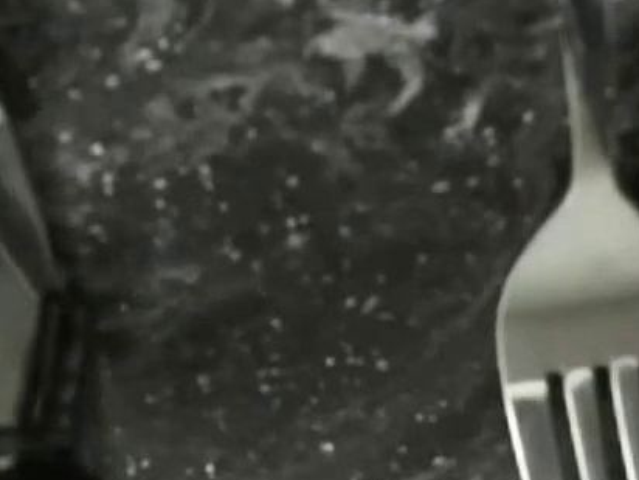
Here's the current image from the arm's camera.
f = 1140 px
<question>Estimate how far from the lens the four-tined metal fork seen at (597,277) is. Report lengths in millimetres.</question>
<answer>around 153 millimetres</answer>
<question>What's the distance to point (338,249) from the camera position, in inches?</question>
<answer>around 6.0 inches</answer>
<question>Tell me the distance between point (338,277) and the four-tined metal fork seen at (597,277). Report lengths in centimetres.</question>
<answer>around 3.3 centimetres</answer>
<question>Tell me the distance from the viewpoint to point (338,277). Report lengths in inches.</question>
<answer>around 6.1 inches</answer>
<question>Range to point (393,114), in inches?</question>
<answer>around 5.6 inches</answer>
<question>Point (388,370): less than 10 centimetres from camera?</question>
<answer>no</answer>
